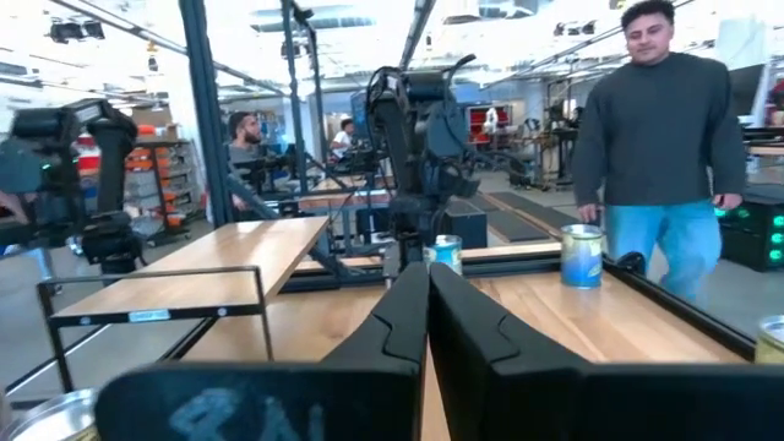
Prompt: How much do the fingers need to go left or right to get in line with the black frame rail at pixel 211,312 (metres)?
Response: Left 0.174 metres.

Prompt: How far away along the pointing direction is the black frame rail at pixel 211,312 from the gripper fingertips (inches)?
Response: 8.3 inches.

